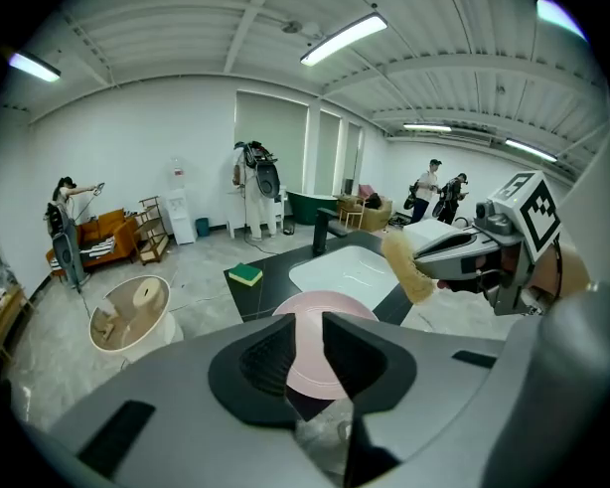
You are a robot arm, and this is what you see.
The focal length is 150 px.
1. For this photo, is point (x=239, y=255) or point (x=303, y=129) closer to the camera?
Point (x=239, y=255) is closer.
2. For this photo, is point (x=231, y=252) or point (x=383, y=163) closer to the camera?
Point (x=231, y=252) is closer.
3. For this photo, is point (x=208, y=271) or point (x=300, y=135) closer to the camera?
Point (x=208, y=271) is closer.
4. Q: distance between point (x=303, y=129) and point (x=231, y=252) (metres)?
Roughly 2.9 m in a straight line.
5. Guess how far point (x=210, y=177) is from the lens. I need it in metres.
Point (x=210, y=177) sits about 2.1 m away.
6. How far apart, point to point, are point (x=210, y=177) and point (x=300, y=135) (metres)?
Just about 2.0 m.
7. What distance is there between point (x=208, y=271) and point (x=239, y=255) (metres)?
It's about 0.5 m.
